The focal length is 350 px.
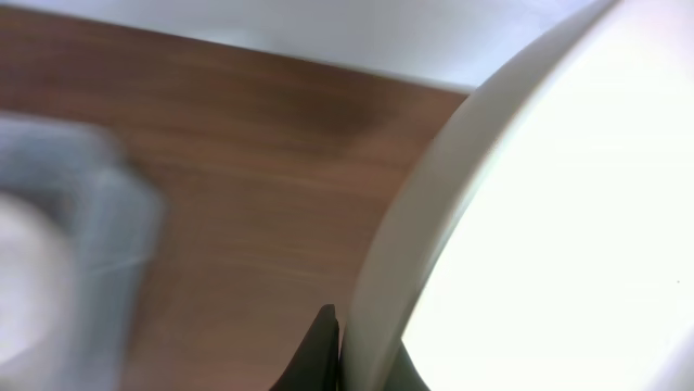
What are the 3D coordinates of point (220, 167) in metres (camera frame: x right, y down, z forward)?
(-0.132, -0.028, 0.376)

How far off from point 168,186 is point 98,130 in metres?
0.097

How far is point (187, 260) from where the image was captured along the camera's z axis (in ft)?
1.166

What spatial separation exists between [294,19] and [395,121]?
0.497 ft

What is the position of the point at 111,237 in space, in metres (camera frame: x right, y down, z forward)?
(-0.232, 0.043, 0.348)

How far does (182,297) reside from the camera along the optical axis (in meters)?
0.349

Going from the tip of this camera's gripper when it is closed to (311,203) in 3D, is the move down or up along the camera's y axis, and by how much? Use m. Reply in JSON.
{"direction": "up", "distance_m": 0.025}

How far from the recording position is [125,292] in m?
0.341

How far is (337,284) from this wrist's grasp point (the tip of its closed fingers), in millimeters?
276

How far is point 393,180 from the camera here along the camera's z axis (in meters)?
0.391

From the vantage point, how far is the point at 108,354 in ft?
1.086

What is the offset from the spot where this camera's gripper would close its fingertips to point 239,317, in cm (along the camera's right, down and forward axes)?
(-10.4, 8.8, 25.5)

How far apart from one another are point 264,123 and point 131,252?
0.188 m

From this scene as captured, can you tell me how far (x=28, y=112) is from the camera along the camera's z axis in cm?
36.7

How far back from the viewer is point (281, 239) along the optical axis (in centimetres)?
36.8

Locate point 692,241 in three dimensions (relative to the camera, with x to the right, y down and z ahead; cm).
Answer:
(12.2, 1.7, 12.3)

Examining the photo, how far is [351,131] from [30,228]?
337 millimetres

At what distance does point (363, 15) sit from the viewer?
334 mm

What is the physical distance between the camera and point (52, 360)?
1.067ft

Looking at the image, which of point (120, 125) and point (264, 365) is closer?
point (264, 365)

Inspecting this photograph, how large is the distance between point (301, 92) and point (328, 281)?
0.211 m

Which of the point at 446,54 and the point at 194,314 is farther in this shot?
the point at 446,54

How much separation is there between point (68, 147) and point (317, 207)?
10.47 inches

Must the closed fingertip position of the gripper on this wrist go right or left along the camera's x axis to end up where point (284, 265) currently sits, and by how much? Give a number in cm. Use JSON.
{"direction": "left", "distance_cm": 6.1}
